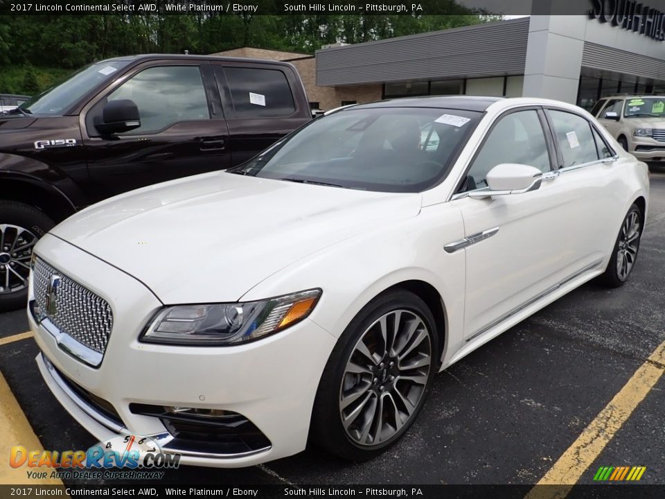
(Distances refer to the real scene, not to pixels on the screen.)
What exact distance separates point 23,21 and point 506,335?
5313cm

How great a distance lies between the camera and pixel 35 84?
124 ft

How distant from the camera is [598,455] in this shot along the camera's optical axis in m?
2.28

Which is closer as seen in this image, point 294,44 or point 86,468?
point 86,468

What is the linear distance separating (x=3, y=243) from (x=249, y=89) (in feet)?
8.42

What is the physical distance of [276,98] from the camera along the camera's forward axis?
16.9 ft

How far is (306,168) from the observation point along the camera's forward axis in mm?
3043

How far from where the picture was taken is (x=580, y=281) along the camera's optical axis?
375 cm

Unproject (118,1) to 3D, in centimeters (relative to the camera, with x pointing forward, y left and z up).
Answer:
(4456, 1929, 2236)

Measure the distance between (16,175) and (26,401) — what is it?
67.5 inches

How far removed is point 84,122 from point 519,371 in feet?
11.9

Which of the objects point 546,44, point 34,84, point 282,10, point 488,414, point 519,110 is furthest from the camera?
point 282,10

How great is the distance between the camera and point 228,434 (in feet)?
5.85

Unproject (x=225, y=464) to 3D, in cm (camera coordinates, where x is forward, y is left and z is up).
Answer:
(175, 38, -76)

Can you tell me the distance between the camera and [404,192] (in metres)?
2.49

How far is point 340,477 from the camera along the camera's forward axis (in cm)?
212

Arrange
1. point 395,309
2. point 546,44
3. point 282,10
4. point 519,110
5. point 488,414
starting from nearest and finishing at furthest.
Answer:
point 395,309
point 488,414
point 519,110
point 546,44
point 282,10

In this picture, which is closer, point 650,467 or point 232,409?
point 232,409

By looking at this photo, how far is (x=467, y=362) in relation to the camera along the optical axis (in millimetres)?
3129

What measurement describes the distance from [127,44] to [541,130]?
2136 inches

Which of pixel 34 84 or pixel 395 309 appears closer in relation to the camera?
pixel 395 309

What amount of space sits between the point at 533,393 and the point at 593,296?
6.14 ft

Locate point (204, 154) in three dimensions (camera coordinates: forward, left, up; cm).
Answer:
(442, 115, 85)
